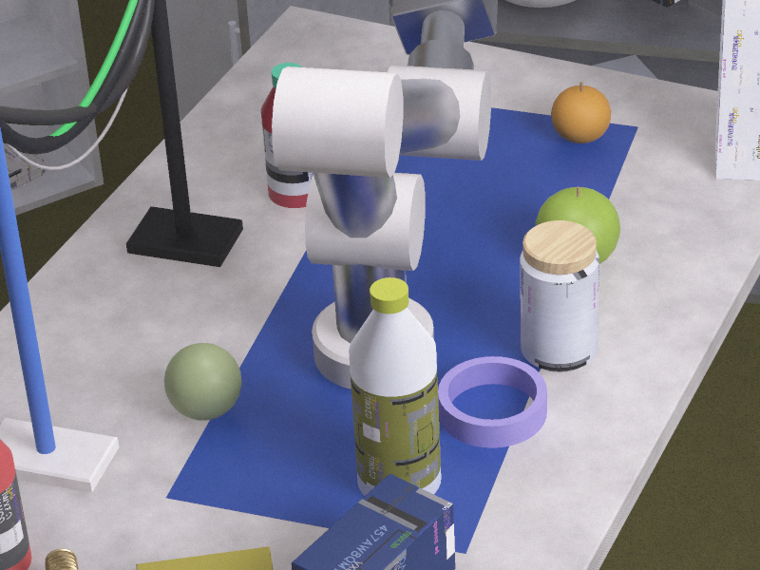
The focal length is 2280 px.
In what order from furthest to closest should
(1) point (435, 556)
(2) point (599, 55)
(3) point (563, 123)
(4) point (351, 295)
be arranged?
(2) point (599, 55) > (3) point (563, 123) > (4) point (351, 295) > (1) point (435, 556)

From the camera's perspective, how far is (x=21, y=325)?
183.7cm

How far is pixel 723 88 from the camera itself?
7.088ft

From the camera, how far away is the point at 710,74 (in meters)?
3.463

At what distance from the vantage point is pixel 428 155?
6.799 ft

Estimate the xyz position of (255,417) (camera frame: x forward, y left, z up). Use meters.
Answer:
(1.969, 0.108, -0.115)

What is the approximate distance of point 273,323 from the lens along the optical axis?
2073 mm

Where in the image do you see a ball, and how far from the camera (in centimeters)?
(202, 381), 192.5 centimeters

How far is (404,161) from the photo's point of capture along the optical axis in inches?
89.47

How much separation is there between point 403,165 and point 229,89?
23.9 cm

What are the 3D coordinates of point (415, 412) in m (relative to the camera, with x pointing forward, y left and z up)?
(1.813, -0.028, -0.102)

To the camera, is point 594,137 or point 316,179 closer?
point 316,179

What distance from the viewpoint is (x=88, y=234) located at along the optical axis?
2.199 m

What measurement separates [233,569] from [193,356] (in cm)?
22.4

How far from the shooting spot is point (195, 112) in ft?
7.754

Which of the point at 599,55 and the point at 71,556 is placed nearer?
the point at 71,556

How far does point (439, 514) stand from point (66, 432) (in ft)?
1.204

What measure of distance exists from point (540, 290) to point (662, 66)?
160.7 centimetres
